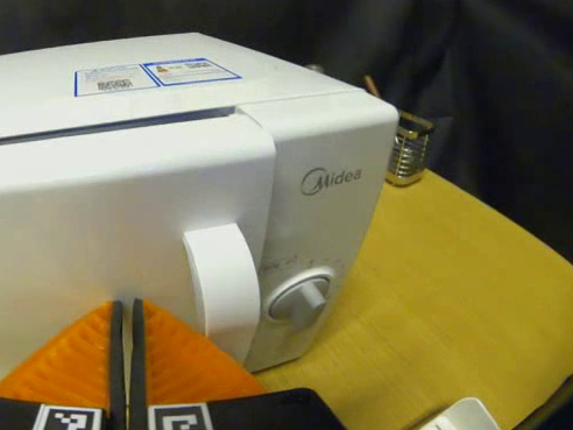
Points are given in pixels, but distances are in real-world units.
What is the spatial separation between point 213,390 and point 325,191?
100mm

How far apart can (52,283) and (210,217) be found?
6.5cm

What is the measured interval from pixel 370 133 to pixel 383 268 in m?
0.298

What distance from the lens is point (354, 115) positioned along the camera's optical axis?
0.486 ft

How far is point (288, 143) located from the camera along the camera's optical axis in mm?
133

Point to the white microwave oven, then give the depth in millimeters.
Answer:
(32, 184), 89 millimeters

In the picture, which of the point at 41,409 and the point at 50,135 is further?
the point at 50,135

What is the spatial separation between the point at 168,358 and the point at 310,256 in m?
0.097

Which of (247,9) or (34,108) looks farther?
(247,9)

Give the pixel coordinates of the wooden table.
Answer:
(464,300)

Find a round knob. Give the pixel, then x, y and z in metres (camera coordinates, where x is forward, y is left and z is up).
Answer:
[301,297], at (0.200, -0.011, -0.050)

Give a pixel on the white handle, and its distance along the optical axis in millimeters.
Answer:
[221, 276], 126 millimeters

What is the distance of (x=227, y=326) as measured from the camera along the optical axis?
0.135 m

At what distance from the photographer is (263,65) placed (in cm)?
20.3

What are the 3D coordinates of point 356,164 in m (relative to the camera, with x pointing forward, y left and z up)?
(0.162, -0.032, 0.023)

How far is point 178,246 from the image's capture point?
0.428 ft

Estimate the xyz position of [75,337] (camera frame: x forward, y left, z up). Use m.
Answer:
(0.104, 0.064, -0.050)

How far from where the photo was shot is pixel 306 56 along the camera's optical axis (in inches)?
23.21

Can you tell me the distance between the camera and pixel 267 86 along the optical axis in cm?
16.5

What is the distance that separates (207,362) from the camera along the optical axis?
0.109 metres

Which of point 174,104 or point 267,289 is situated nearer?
point 174,104
